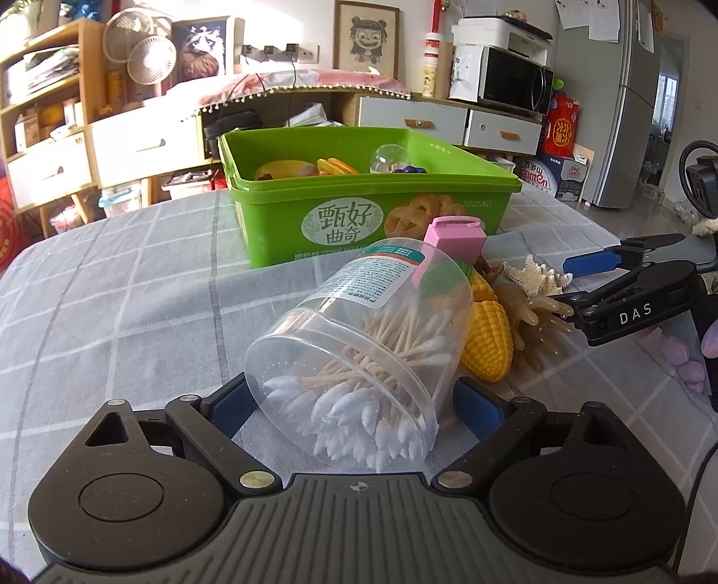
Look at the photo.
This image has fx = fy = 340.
### The grey checked tablecloth at column 113, row 293 is how far from the camera? Measure in cm.
Roughly 20.5 centimetres from the viewpoint.

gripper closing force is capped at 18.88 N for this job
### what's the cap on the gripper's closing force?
18.88 N

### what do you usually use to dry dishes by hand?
a dish towel

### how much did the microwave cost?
i can't tell what the microwave cost from a photo.

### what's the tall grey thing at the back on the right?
a fridge

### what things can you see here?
there's a clear tub of cotton swabs, a green bin, a toy corn cob, a small pink box and a starfish on a checked cloth, with drawers, fans, a microwave and a fridge behind.

